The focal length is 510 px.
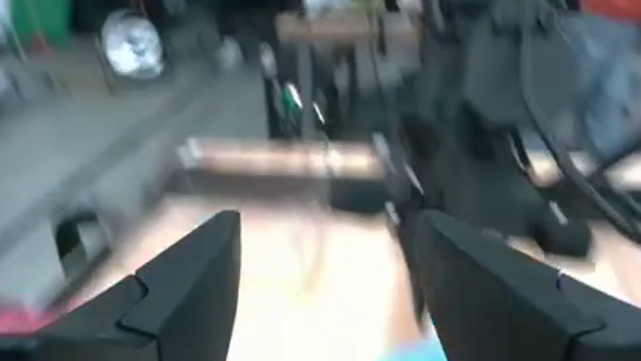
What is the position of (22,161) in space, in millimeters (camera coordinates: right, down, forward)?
(-1780, -110, 2887)

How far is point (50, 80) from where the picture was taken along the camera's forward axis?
406.3cm

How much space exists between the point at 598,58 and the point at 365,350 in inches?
72.49

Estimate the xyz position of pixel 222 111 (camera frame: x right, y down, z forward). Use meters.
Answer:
(-0.690, -0.481, 3.475)

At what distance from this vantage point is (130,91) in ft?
13.095

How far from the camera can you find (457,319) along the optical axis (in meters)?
0.089

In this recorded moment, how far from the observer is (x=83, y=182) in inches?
103.62

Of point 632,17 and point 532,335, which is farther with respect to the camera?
point 632,17

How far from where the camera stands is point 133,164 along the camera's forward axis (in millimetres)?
2803

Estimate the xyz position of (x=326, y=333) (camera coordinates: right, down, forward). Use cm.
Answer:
(0.5, 13.9, 47.2)

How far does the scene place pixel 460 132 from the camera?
359mm

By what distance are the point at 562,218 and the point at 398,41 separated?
1.386 meters

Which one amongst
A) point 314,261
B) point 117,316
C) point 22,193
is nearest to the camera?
point 117,316

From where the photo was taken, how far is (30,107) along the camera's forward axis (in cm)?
381.6

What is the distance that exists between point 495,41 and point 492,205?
12.3 cm

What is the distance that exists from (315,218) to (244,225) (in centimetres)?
9.0

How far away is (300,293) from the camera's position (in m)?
0.521

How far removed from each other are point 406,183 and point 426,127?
45 mm

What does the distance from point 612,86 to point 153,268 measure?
2170 millimetres

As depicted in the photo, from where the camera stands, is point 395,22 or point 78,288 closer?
point 78,288

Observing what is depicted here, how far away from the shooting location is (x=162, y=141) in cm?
308.5

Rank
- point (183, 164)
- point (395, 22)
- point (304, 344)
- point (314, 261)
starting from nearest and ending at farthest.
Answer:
point (304, 344), point (314, 261), point (183, 164), point (395, 22)

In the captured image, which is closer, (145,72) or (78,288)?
(78,288)
